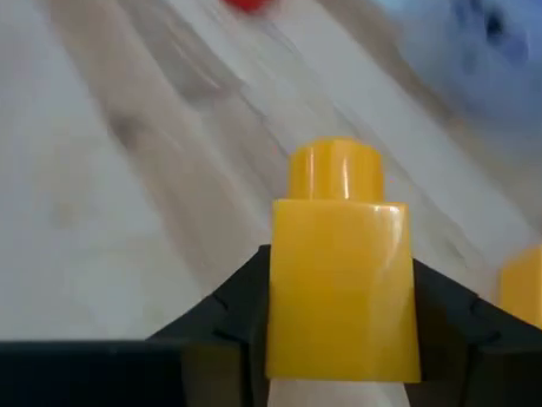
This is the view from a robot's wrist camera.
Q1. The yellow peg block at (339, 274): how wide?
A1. I'd estimate 31 millimetres.

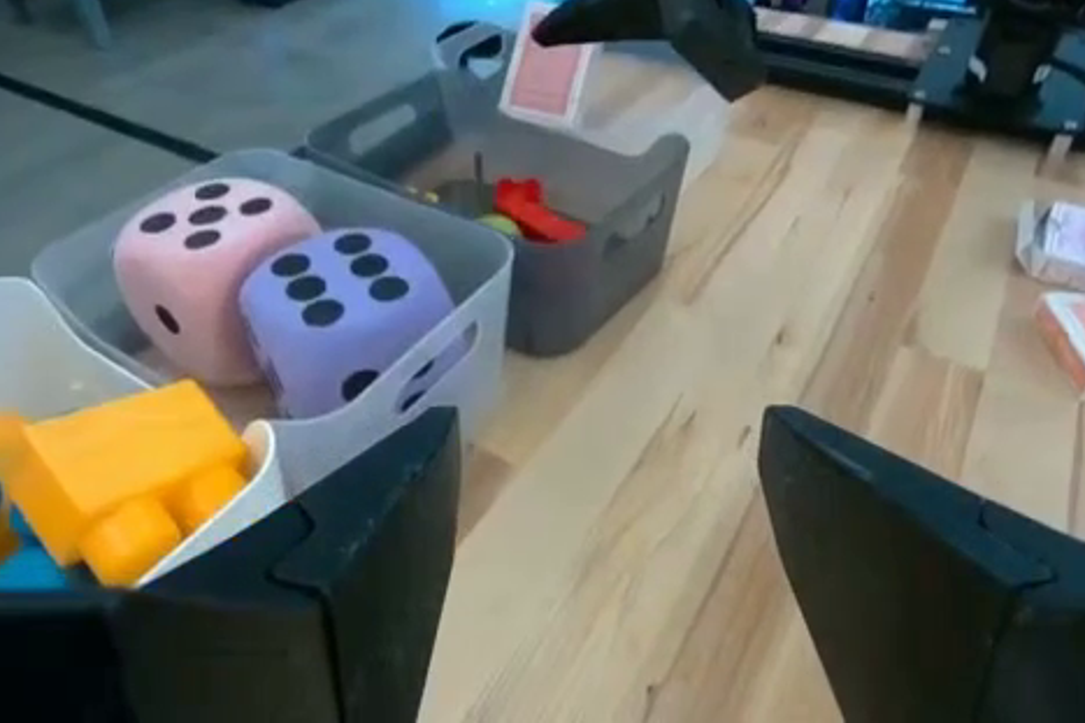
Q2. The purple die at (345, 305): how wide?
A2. I'd estimate 80 millimetres.

